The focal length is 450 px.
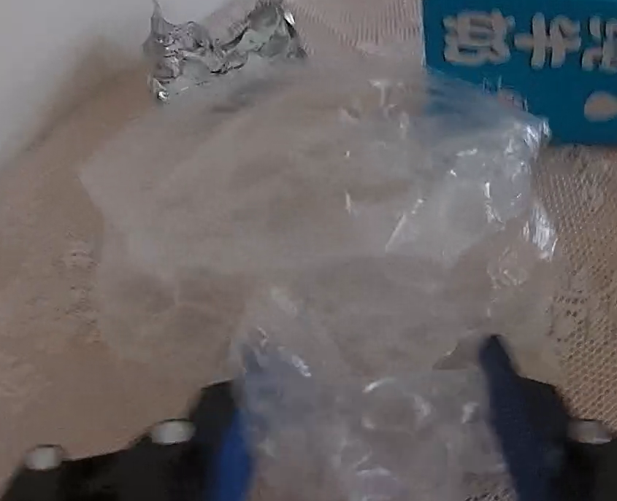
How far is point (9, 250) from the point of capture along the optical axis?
0.196 m

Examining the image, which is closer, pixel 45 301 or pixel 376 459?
pixel 376 459

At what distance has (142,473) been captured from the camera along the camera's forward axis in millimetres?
69

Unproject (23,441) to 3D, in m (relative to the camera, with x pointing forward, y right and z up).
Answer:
(0.146, -0.121, -0.077)

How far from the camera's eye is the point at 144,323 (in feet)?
0.509

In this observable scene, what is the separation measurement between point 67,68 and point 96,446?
0.204 meters

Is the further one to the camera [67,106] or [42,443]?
[67,106]

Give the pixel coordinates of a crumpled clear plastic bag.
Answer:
(357,233)

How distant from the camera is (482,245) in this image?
0.430 feet

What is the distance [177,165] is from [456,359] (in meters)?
0.133

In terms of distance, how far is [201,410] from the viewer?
3.69 inches

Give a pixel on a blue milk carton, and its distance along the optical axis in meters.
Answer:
[554,58], 0.114 meters

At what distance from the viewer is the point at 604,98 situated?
0.393 feet

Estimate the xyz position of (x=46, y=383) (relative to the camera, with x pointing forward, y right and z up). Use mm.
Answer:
(155, -108, -53)

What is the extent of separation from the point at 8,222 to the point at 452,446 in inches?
9.25

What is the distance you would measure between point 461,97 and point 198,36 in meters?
0.156

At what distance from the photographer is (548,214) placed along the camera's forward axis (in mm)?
135

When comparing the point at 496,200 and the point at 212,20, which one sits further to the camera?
the point at 212,20

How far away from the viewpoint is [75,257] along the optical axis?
180 mm
